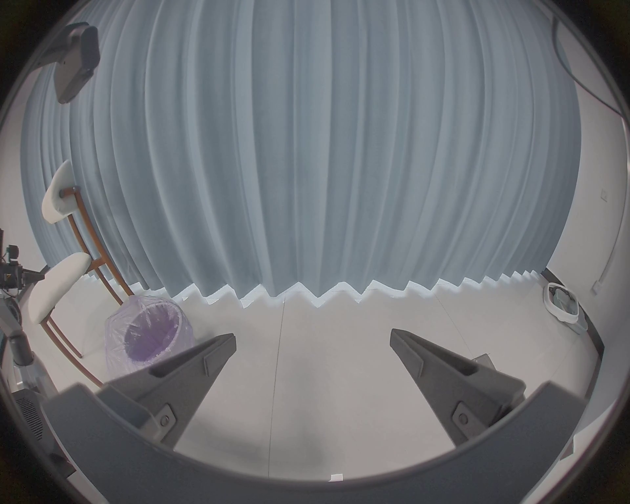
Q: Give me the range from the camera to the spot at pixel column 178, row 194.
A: 50.8 centimetres
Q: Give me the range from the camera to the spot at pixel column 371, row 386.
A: 42.9 centimetres
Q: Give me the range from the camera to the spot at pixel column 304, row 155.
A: 48.8 centimetres
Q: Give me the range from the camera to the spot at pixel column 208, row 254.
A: 68.5 centimetres
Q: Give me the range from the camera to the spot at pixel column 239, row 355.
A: 54.7 centimetres
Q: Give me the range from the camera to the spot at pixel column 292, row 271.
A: 78.6 centimetres
